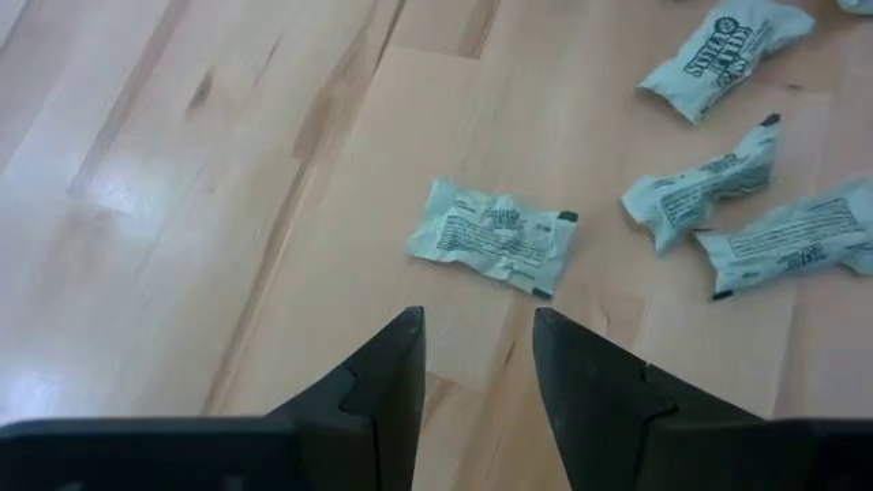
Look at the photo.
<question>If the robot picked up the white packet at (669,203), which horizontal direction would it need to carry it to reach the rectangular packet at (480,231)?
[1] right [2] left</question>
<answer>[2] left</answer>
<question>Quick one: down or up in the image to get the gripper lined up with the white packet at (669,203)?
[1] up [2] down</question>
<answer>[1] up</answer>
